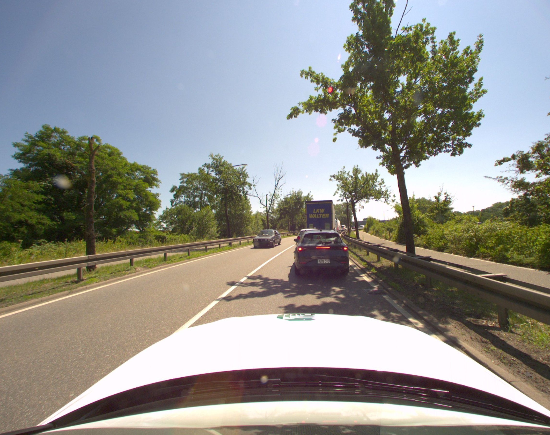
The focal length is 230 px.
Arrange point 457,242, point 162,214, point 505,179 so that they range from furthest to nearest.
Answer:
point 162,214
point 505,179
point 457,242

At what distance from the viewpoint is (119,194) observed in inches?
912

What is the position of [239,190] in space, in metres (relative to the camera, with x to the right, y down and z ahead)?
(-2.98, -2.31, 20.47)

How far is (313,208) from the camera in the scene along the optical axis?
22226 mm

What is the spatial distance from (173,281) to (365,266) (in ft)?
20.3

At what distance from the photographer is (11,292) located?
611cm

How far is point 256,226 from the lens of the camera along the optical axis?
4056 cm

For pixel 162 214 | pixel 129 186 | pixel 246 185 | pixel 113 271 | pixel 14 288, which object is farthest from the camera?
pixel 162 214

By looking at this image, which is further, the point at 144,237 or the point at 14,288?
the point at 144,237

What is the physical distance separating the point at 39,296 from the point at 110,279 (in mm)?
1660

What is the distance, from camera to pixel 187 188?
44656 mm

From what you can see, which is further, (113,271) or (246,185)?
(246,185)

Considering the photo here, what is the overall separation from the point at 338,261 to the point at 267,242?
468 inches

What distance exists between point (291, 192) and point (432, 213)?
27872 mm

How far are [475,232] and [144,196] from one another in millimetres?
27562

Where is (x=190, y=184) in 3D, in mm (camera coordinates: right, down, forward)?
(-15231, -5969, 44556)

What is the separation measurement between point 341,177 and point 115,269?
14.1 metres

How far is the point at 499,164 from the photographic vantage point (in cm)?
1264

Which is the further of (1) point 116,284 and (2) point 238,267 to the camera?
(2) point 238,267

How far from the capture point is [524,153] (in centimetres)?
1149

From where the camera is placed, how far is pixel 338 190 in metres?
17.9

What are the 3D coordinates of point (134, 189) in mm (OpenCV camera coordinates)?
(-14812, -2877, 26259)

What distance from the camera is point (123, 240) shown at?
21.7 meters
